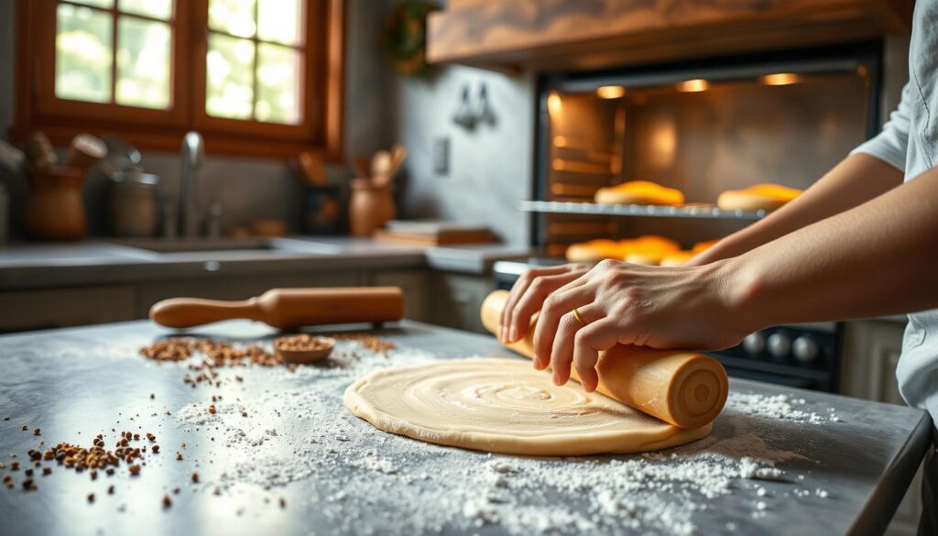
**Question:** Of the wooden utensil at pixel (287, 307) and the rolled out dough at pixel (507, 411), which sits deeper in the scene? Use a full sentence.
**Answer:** Between the rolled out dough at pixel (507, 411) and the wooden utensil at pixel (287, 307), the one that lies farther from the camera is the wooden utensil.

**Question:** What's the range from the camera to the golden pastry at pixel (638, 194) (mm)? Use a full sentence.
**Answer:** The golden pastry at pixel (638, 194) lies at roughly 2027 mm from the camera.

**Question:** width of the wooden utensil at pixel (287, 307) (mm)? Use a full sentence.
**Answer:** The wooden utensil at pixel (287, 307) is roughly 48 mm across.

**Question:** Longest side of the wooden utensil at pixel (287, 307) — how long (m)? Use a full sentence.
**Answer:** Lengthwise, the wooden utensil at pixel (287, 307) comes in at around 0.307 m.

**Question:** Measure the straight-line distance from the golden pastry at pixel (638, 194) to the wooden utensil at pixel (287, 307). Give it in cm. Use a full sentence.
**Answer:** As the crow flies, the golden pastry at pixel (638, 194) to the wooden utensil at pixel (287, 307) is 83.7 cm.

